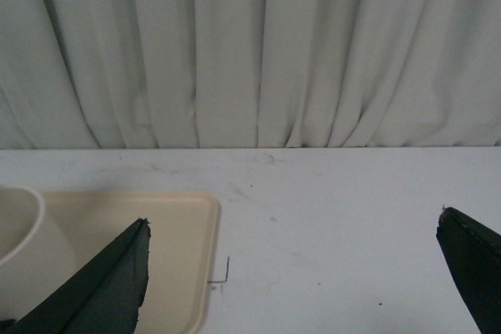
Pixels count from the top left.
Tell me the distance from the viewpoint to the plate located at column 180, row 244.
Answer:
43.8 centimeters
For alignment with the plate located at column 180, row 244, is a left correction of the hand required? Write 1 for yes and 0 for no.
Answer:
1
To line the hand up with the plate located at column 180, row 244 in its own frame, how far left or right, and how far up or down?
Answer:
9.6 centimeters to the left / 26.0 centimeters down
